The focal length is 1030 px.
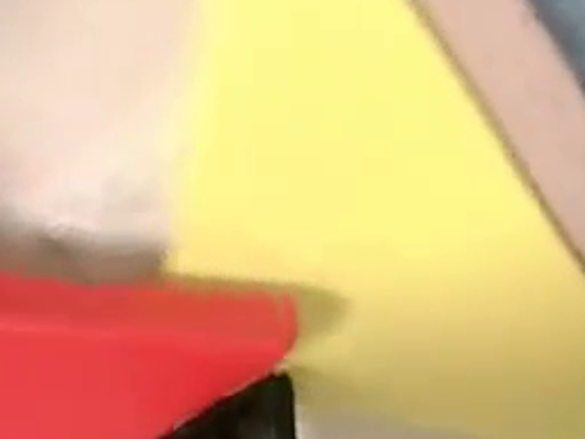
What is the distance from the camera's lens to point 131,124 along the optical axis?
0.120 m

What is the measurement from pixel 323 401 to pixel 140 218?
0.031 meters

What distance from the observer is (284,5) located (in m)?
0.112

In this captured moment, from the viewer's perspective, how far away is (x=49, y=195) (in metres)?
0.122

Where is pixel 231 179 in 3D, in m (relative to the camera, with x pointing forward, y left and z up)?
(0.119, 0.007, 0.005)

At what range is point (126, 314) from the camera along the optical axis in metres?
0.116

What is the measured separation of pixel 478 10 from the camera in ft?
0.374

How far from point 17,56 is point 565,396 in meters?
0.076

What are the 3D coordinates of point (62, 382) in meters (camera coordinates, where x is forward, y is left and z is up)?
(0.118, 0.026, -0.018)

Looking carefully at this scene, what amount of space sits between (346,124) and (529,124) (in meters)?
0.021

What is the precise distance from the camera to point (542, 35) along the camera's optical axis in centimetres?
11.5

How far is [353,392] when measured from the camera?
127 mm

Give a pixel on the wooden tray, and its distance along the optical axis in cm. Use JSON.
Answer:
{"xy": [449, 1], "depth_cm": 11.4}

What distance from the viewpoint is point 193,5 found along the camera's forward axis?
4.61 inches
